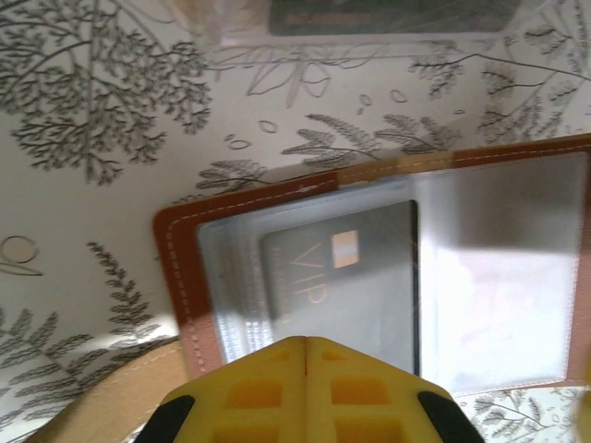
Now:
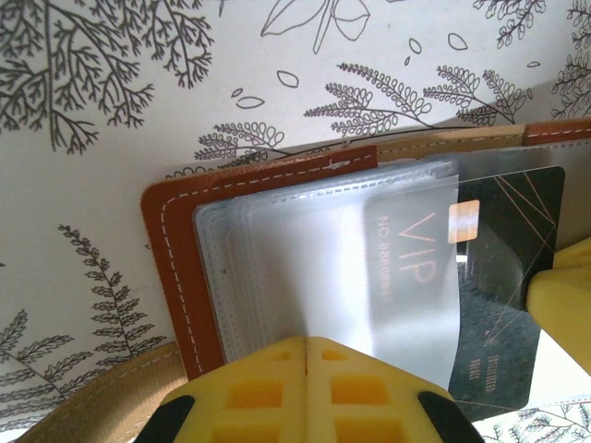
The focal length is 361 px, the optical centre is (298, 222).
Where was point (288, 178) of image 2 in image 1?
[268, 200]
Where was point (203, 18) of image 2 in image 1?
[204, 84]
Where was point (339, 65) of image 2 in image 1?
[308, 116]
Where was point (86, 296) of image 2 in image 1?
[105, 301]
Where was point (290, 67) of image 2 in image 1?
[270, 118]
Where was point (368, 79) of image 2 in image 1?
[331, 125]
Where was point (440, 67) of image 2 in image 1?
[386, 115]
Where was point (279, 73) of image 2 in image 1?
[262, 122]
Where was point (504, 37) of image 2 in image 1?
[435, 92]
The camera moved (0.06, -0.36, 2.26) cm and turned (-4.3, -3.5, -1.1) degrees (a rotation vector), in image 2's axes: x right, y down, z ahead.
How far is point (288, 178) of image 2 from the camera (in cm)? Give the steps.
In image 1: (268, 200)
Lens distortion: small
Corrected for the turn = (268, 200) rotated by (4.3, 3.5, 1.1) degrees = (291, 172)
Shift in y = 172 − 178 = -6 px, too small to triangulate
Depth by eye ≈ 8.3 cm
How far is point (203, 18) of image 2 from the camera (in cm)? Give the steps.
In image 1: (204, 84)
Lens distortion: small
Corrected for the turn = (204, 84) rotated by (4.3, 3.5, 1.1) degrees = (228, 53)
Shift in y = 53 − 18 = 35 px
Pixels from centre = 53 − 222 = -169 px
Depth = (focal length × move down − pixels from centre × move ahead) / shift = (361 × (-0.36) − (-169) × 2.26) / 35 = (-129.96 − (-381.94)) / 35 = 251.98 / 35 = 7.2 cm
